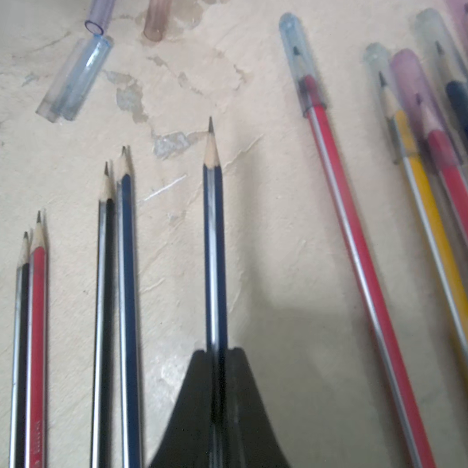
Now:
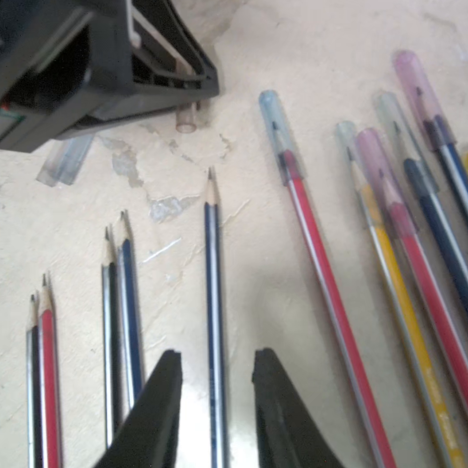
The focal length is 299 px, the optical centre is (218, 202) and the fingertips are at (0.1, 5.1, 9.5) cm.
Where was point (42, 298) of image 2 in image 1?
[35, 235]
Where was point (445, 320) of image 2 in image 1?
out of view
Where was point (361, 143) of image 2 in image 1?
[396, 66]
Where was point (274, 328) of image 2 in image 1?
[285, 273]
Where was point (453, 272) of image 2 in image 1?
out of view
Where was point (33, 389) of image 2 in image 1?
[20, 330]
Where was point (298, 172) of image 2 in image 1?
[321, 101]
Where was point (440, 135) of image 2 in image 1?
out of view
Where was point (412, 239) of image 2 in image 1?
[455, 172]
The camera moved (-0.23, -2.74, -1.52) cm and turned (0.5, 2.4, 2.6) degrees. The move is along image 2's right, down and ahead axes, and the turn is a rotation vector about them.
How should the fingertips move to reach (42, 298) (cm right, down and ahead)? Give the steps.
In image 1: (35, 235)
Lens distortion: small, but non-square pixels can throw off triangulation
Estimated depth ~ 16.2 cm
Right of the camera ~ -9.5 cm
Down from the camera ~ 4.8 cm
Offset = (right, down, depth) - fingertips = (-9.5, 4.8, 16.2) - (0.1, 5.1, 9.5) = (-9.6, -0.3, 6.7) cm
Between the fingers? no
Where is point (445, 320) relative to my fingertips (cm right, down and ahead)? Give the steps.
In image 1: out of view, so can't triangulate
Estimated depth ~ 11.6 cm
Right of the camera ~ 8.8 cm
Down from the camera ~ 4.3 cm
Offset = (right, down, depth) - fingertips = (8.8, 4.3, 11.6) - (0.1, 5.1, 9.5) = (8.7, -0.8, 2.1) cm
Between the fingers? no
